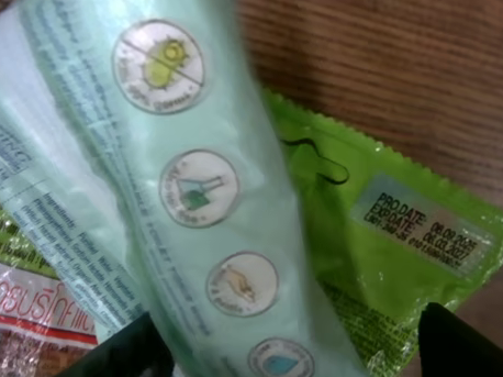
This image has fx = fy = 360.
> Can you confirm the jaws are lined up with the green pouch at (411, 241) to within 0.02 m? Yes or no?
No.
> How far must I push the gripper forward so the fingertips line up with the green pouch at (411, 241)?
About 21 mm, forward only.
